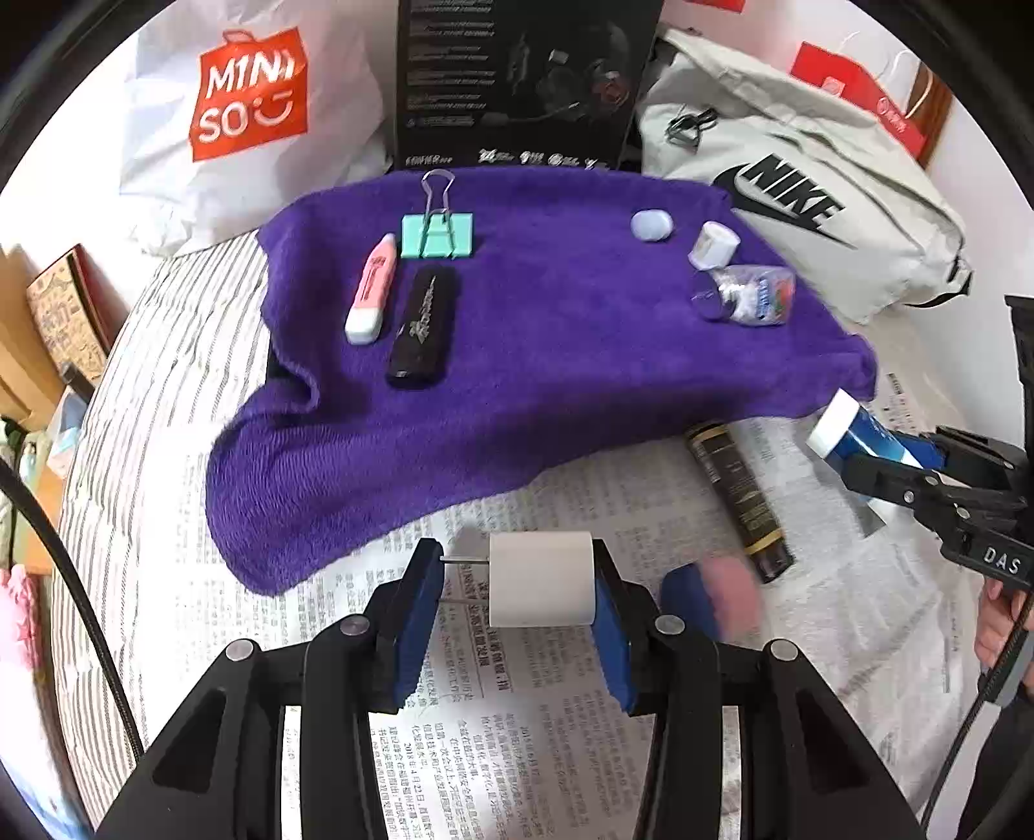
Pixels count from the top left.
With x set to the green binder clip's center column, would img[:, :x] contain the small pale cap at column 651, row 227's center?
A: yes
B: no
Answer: B
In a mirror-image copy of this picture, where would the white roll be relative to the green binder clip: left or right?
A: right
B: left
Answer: B
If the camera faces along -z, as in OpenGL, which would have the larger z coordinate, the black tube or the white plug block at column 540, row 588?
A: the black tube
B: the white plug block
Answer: B
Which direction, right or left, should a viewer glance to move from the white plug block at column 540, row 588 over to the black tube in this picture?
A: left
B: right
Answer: B
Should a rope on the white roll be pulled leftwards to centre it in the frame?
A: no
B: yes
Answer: B
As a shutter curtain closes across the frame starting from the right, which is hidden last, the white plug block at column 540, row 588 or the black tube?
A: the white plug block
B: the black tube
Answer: A
